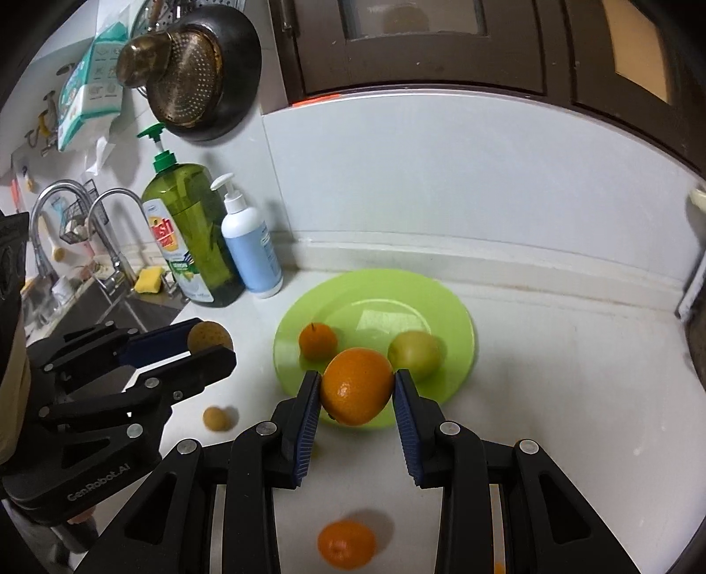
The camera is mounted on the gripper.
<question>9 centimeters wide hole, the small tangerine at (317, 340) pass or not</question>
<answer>Yes</answer>
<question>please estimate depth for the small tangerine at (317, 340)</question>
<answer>Approx. 27.3 centimeters</answer>
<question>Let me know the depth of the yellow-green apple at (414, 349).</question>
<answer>Approx. 23.4 centimeters</answer>
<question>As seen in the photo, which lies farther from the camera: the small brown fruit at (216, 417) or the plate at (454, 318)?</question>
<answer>The plate</answer>
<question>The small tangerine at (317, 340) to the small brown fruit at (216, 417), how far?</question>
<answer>Approx. 13.4 centimeters</answer>
